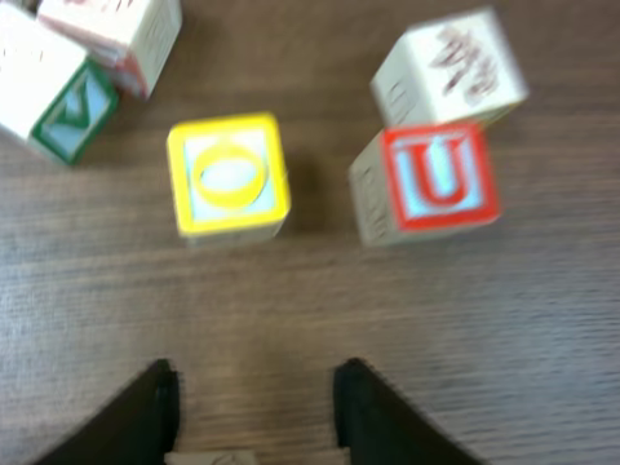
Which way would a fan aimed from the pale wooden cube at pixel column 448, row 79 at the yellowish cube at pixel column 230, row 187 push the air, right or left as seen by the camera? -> Left.
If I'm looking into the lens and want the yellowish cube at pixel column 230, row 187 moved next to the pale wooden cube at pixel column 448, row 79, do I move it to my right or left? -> Left.
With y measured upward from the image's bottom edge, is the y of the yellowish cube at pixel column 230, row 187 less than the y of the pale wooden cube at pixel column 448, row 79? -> Yes.
